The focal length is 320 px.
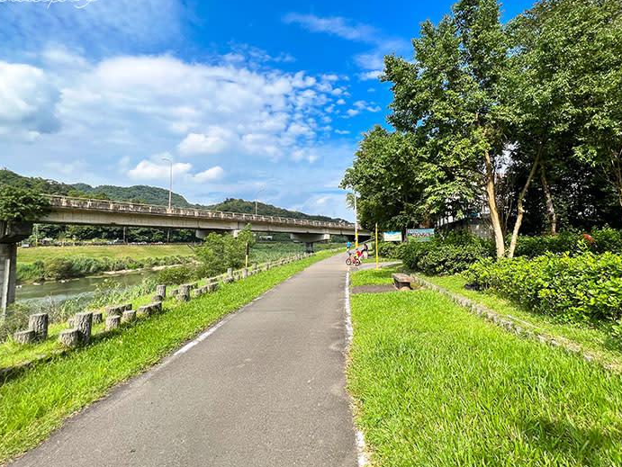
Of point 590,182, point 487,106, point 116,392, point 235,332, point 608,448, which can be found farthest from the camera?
point 590,182

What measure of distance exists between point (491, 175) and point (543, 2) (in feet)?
37.5

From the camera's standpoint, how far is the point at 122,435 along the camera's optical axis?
329cm

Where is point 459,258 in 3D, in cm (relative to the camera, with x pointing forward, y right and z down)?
(1308, 612, 99)

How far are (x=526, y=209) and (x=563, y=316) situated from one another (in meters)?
18.0

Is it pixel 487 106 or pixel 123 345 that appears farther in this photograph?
pixel 487 106

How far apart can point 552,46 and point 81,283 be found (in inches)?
1519

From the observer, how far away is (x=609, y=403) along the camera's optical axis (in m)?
2.97

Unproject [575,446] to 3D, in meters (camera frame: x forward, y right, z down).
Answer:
(2.49, 2.01, 1.61)

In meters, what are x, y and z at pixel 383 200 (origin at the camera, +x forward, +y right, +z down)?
(24.83, 5.69, -2.70)

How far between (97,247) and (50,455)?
58.1 meters

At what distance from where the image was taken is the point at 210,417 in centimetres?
357

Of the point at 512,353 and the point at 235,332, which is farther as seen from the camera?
the point at 235,332

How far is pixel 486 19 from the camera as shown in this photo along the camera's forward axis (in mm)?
11023

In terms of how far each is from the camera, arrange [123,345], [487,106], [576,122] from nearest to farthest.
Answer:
[123,345]
[576,122]
[487,106]

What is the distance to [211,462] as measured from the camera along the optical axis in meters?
2.85

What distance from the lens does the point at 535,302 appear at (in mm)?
6821

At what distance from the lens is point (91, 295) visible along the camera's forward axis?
2073 cm

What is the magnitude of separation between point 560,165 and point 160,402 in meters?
13.8

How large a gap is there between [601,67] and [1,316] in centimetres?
2584

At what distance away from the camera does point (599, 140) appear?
362 inches

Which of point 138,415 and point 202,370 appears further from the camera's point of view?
point 202,370

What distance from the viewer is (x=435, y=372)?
156 inches
